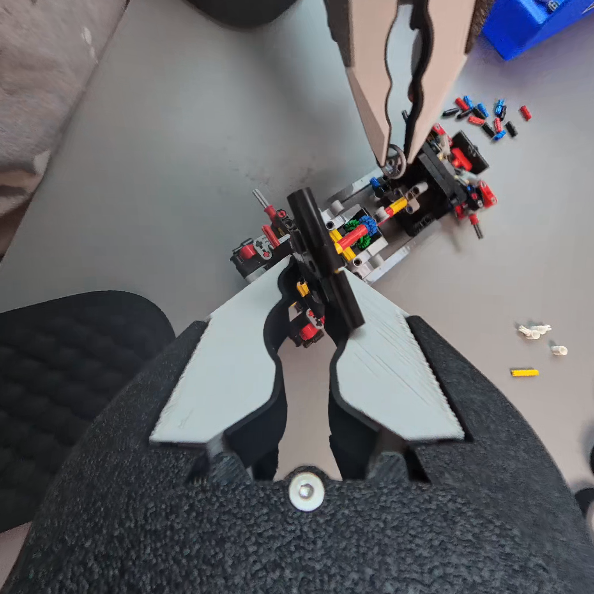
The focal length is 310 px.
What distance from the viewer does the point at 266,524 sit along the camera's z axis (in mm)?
49

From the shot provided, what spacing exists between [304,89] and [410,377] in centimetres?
30.0

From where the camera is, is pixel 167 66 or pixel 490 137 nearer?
pixel 167 66

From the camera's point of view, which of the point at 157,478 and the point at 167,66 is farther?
the point at 167,66

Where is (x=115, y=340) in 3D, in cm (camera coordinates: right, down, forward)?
(-11.9, 2.8, 21.3)

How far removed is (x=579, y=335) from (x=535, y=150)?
0.19 meters

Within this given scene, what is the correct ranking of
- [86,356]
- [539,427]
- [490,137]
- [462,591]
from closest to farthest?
[462,591], [86,356], [539,427], [490,137]

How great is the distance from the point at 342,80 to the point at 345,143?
0.221 ft

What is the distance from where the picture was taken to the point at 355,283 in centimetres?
11.2

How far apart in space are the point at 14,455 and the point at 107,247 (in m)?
0.14

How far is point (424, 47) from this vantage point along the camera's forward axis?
0.17 metres

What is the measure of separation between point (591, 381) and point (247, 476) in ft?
1.12

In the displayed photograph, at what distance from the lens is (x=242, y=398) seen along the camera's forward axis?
0.07 m

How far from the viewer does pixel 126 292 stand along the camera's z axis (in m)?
0.23

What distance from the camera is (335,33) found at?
164mm

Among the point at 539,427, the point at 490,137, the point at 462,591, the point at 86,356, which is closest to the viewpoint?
the point at 462,591

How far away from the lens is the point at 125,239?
244mm

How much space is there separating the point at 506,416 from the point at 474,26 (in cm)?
19.7

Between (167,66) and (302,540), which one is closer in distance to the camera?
(302,540)

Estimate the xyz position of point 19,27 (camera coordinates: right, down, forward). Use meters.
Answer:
(-0.172, -0.168, 0.198)

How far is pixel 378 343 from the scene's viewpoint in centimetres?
8.6

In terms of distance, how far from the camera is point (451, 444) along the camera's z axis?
2.46 inches

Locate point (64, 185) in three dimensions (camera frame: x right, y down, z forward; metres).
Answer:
(-0.177, -0.086, 0.245)
